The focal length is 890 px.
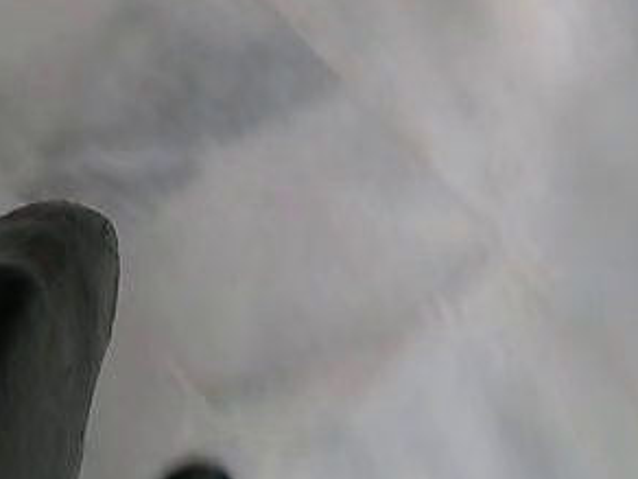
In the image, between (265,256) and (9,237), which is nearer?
(9,237)

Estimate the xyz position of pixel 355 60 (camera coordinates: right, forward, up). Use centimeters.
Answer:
(2.8, 67.5, 14.0)

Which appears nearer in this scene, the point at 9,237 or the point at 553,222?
the point at 9,237

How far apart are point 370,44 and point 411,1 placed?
0.05 meters

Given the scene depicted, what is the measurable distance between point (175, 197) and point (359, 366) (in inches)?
7.26

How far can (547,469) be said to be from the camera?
0.67 m

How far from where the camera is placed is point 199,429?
0.65 m

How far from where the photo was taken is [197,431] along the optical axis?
2.129 feet

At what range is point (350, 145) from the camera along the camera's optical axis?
67.0 cm

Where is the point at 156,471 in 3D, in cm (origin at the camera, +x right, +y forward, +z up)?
(-11.8, 64.5, -16.6)

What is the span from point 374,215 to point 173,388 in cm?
19.6

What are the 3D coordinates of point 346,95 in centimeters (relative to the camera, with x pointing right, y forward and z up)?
(2.1, 67.3, 11.2)

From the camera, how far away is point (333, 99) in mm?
671

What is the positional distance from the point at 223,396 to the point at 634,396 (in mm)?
305

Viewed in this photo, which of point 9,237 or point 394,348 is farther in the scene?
point 394,348

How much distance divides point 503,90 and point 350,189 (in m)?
0.14

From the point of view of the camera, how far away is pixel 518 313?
2.197ft

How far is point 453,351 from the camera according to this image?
0.66m

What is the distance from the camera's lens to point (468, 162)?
0.68 metres

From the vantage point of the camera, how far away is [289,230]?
0.66 meters

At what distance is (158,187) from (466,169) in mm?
234
